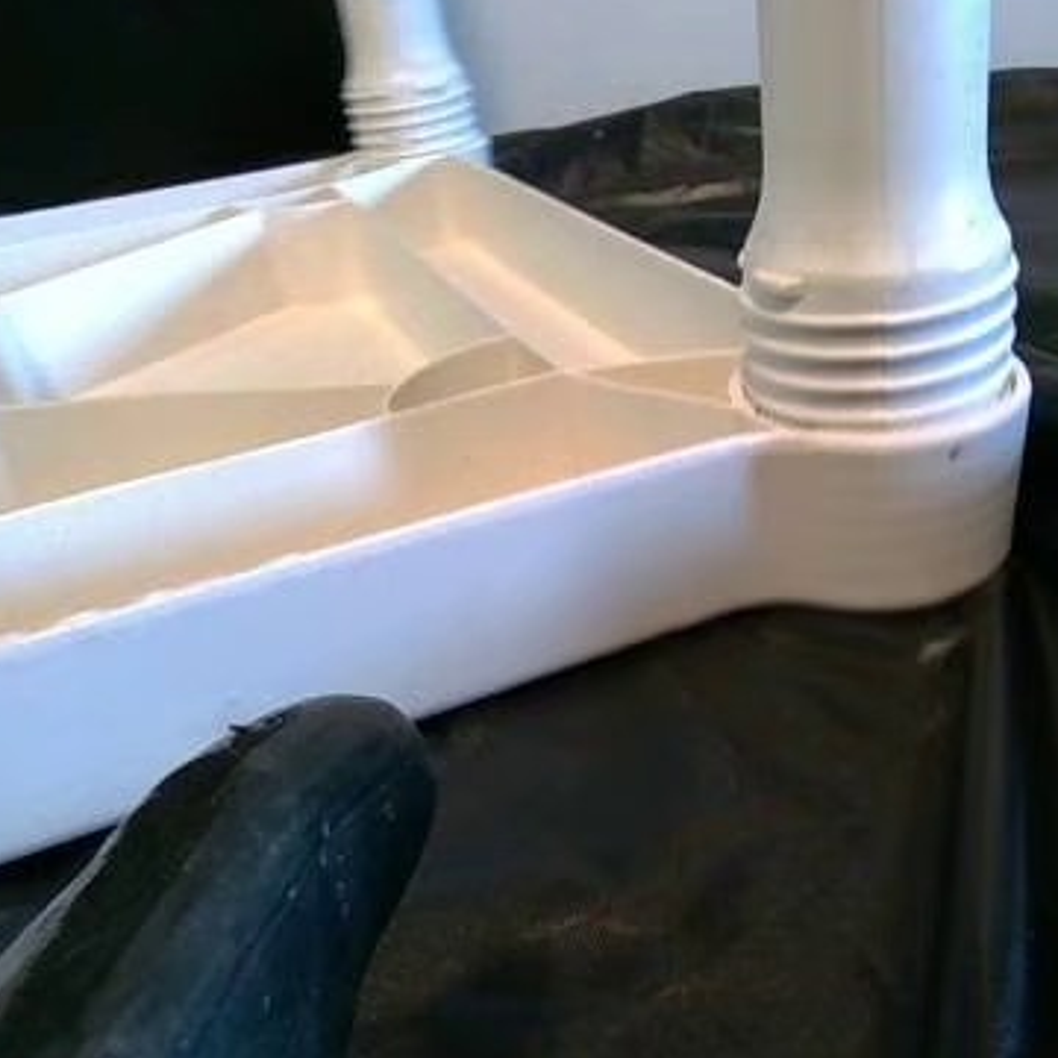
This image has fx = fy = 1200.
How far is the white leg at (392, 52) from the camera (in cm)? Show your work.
True size: about 4.9 cm
Edges: (349, 63), (449, 38)
Apparent size = sqrt((449 - 349)^2 + (63 - 38)^2) = 103 px
Depth = focal length * true size / apparent size = 1200 * 4.9 / 103 = 57.1 cm
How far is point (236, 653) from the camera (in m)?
0.162
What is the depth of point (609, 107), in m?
0.555
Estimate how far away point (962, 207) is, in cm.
17.4
